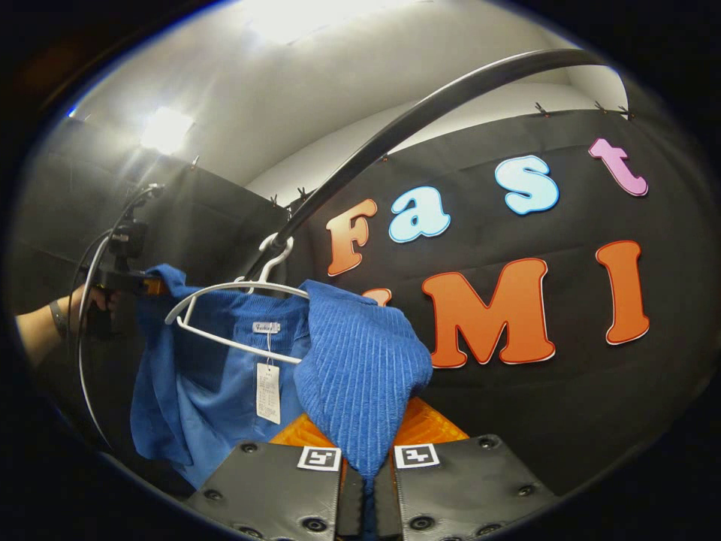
Prompt: What's the depth to pixel [325, 159]? Use a full sentence.
Response: Pixel [325, 159] has a depth from the camera of 2.01 m.

Prompt: Distance, pixel [231, 158] to pixel [258, 152]? Use a full sentence.
Response: The estimated distance from pixel [258, 152] to pixel [231, 158] is 0.38 m.

Prompt: In terms of depth, which comes first from the camera: pixel [263, 142] or pixel [386, 98]? Use a full sentence.
Response: Pixel [263, 142] and pixel [386, 98] differ in depth, and the closer of them is pixel [386, 98].

Prompt: Which has the larger depth value, pixel [258, 152] or pixel [508, 294]? Use a full sentence.
Response: Measured from the camera, the farther of pixel [258, 152] and pixel [508, 294] is pixel [258, 152].

